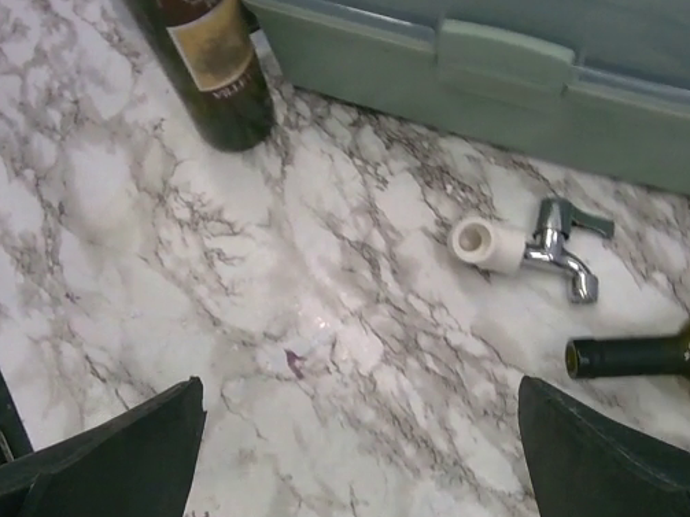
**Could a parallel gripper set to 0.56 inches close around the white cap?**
No

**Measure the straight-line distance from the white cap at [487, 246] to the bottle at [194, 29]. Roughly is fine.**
That's roughly 10 inches.

